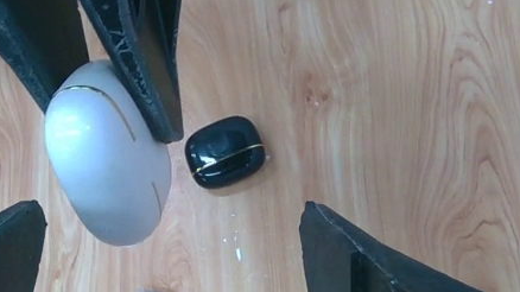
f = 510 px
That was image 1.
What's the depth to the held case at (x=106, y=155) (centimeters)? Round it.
13

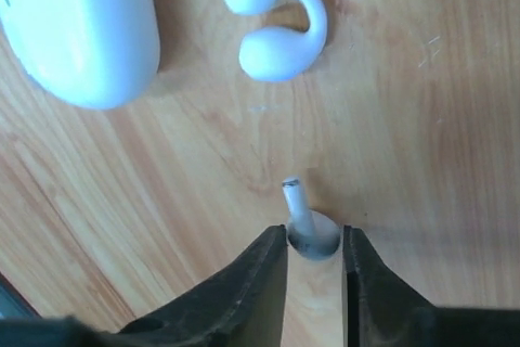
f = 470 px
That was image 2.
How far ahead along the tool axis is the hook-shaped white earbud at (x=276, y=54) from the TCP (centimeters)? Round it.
1

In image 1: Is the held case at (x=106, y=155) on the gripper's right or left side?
left

